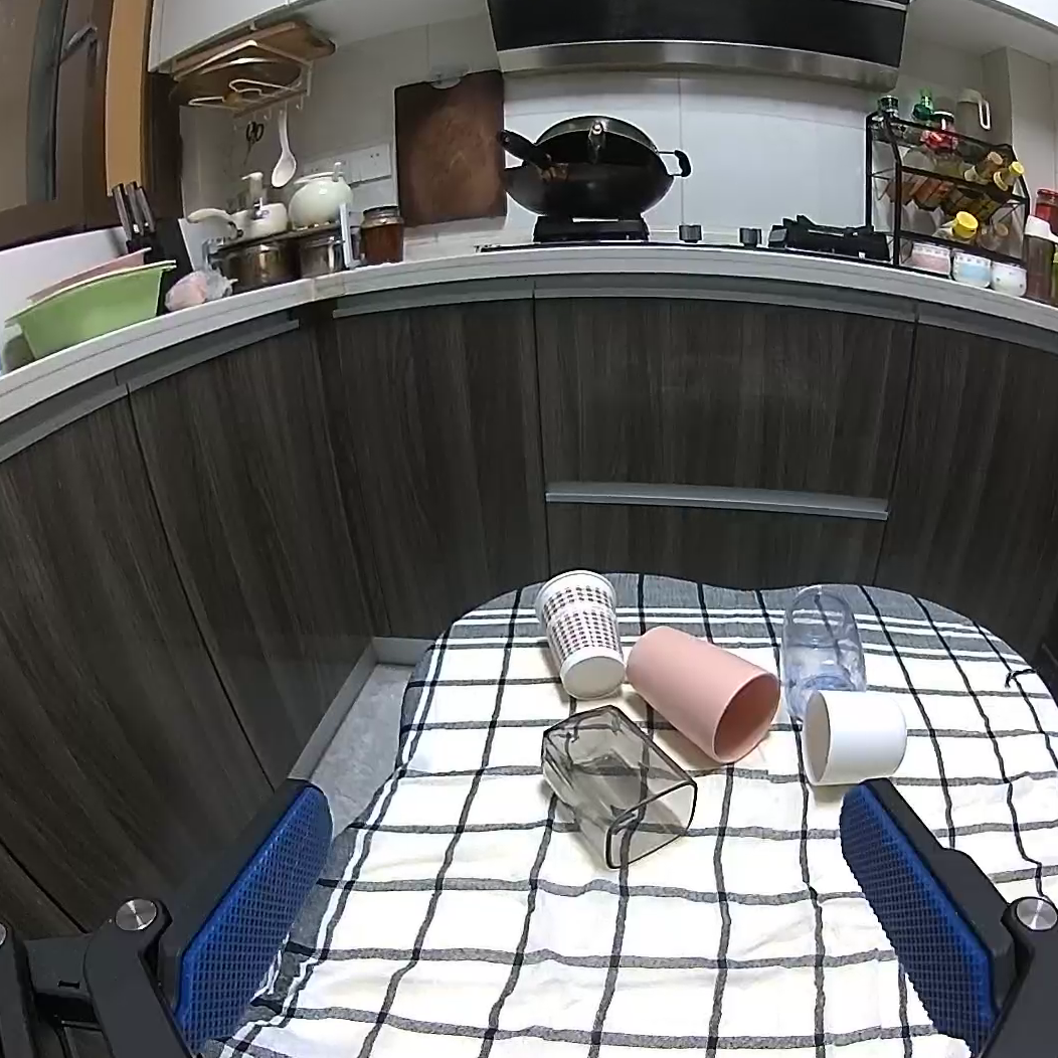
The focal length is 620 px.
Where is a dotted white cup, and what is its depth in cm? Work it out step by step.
Pixel: (583, 632)
Edges: (547, 641), (619, 629)
Apparent size = √((619 − 547)² + (641 − 629)²) = 73 px
Real size ≈ 6.1 cm
Depth = focal length × real size ÷ apparent size = 620 × 6.1 ÷ 73 = 51.8 cm
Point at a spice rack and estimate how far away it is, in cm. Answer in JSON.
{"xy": [945, 194], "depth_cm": 97.2}
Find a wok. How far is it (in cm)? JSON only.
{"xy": [593, 174], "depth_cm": 88.7}
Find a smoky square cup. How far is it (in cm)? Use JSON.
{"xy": [619, 787], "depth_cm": 39.3}
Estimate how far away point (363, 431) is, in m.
1.021
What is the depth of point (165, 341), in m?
0.563
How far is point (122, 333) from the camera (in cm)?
48.9
